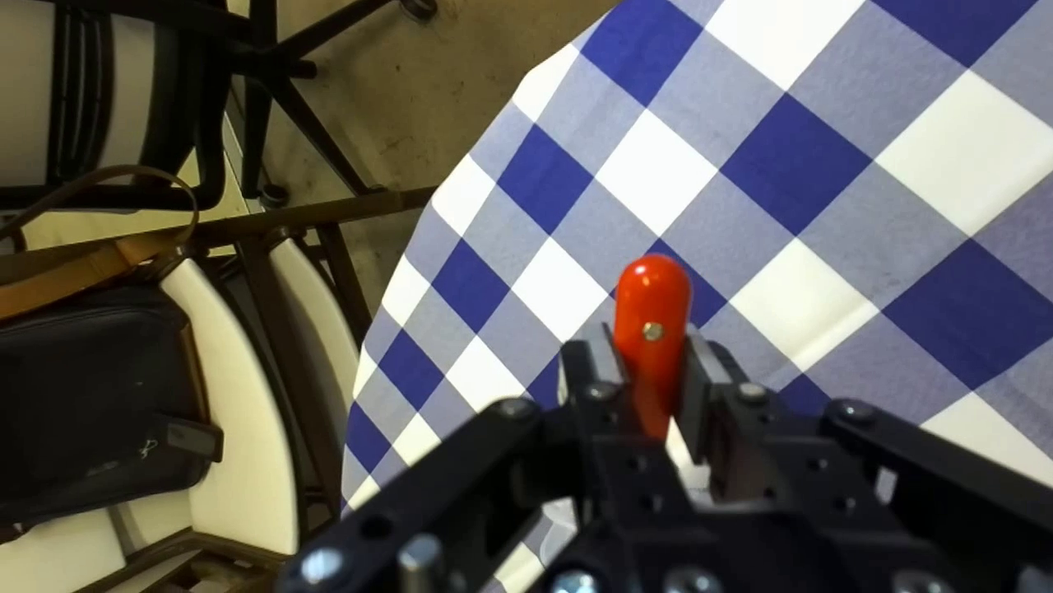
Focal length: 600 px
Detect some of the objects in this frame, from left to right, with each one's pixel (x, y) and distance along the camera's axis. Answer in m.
1. black bag: [104, 403], 0.803 m
2. black office chair: [148, 82], 0.933 m
3. wooden chair: [274, 304], 0.915 m
4. checkered tablecloth: [855, 198], 0.245 m

